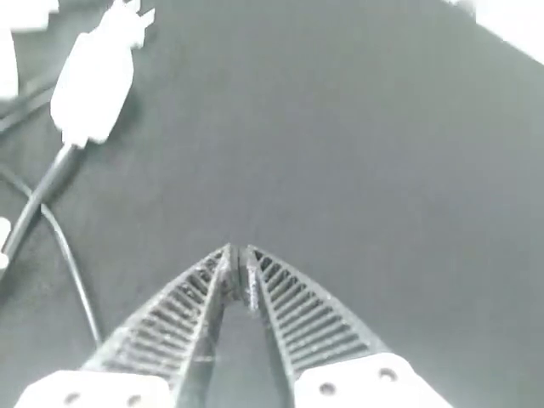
- how far is it the point at column 103, row 382 to the point at column 31, row 326
Use inches. Reply in plain English.
- The point at column 103, row 382 and the point at column 31, row 326 are 5.3 inches apart.
- Depth of the point at column 80, row 144 from the viewer in inches? Reply in plain English.
- The distance from the camera to the point at column 80, row 144 is 8.3 inches.
- What is the distance between the camera and the point at column 103, row 382 in inches? Reply in plain English.
- In camera coordinates, the point at column 103, row 382 has a depth of 2.9 inches.
- What is the depth value of the point at column 93, row 149 in inches? Reply in plain English.
- The distance from the camera to the point at column 93, row 149 is 8.8 inches.
- Taking the point at column 31, row 326 as the closer one, how much farther is the point at column 282, row 172 in inches? Reply in plain English.
- Along the optical axis, the point at column 282, row 172 is offset behind the point at column 31, row 326 by 3.1 inches.
- Need depth of the point at column 147, row 279 from the camera. Use inches. Reply in plain English.
- The range from the camera to the point at column 147, row 279 is 8.1 inches.
- Work out how far the point at column 282, row 172 is from the point at column 366, row 34. Use inches. Reply in plain English.
- Straight-line distance, the point at column 282, row 172 to the point at column 366, row 34: 6.9 inches.
- Estimate the distance between the camera and the point at column 366, row 34. Use inches. Reply in plain English.
- From the lens, the point at column 366, row 34 is about 13.7 inches away.
